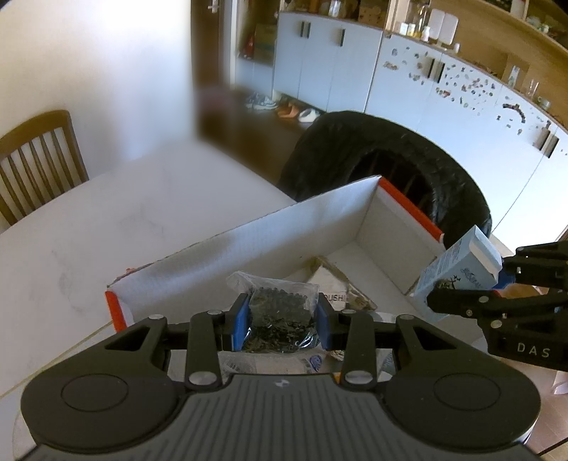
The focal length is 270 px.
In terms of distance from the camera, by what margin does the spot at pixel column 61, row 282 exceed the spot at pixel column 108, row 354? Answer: 200 mm
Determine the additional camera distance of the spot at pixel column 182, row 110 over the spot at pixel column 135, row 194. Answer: 695 mm
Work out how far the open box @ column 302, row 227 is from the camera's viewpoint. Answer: 253 mm
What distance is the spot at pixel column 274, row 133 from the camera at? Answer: 2064 mm
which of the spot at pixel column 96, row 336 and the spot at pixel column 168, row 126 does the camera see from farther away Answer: the spot at pixel column 168, row 126
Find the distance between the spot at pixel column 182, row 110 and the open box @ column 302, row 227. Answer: 1107 mm
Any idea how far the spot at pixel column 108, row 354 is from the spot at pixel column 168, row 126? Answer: 1244 mm
